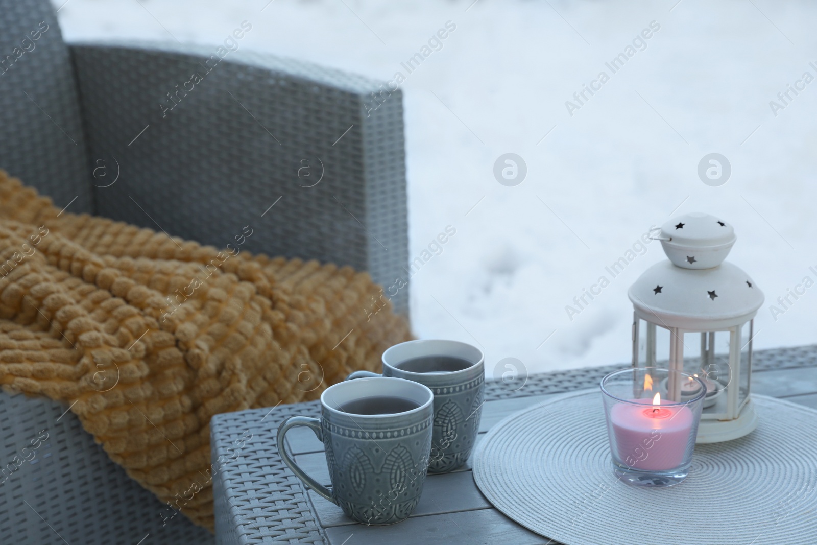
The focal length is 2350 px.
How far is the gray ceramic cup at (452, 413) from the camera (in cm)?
204.0
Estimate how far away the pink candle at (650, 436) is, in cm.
199.2
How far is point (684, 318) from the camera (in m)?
2.069
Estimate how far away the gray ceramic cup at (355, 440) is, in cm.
196.5
